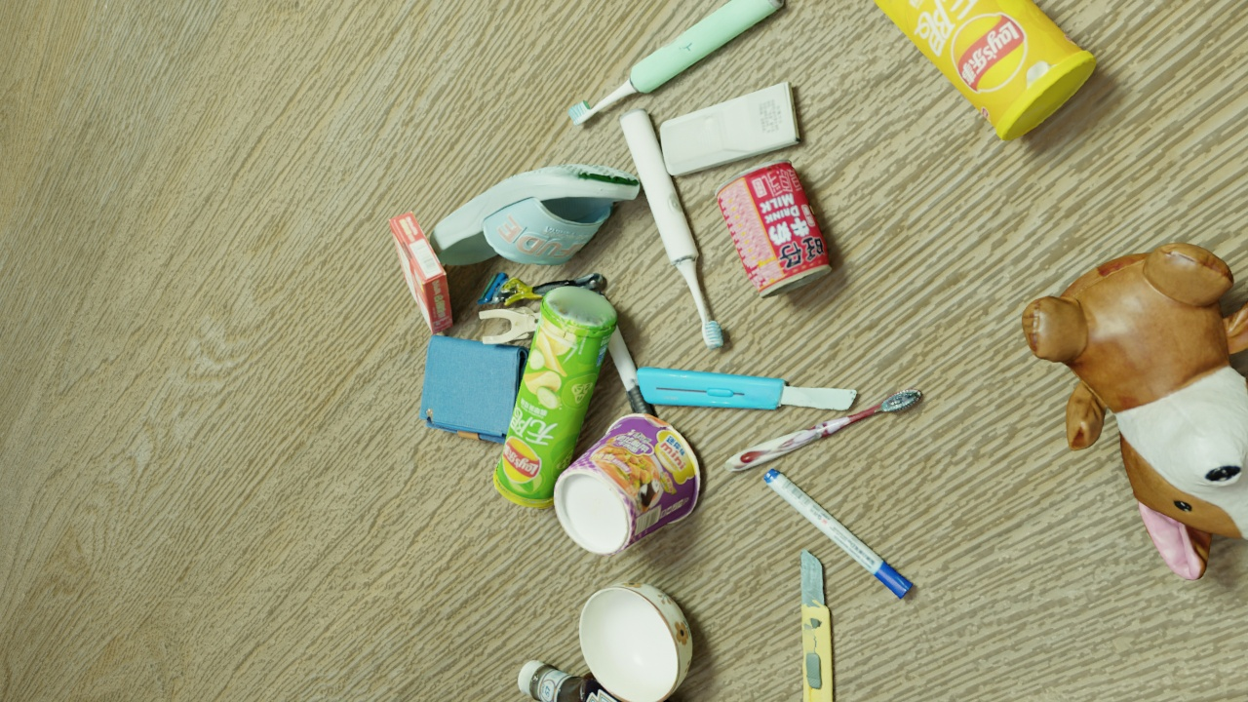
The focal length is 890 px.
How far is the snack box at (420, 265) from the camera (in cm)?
91.3
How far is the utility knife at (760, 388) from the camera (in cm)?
77.4
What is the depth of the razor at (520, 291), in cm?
88.4
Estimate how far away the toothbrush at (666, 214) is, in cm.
78.4
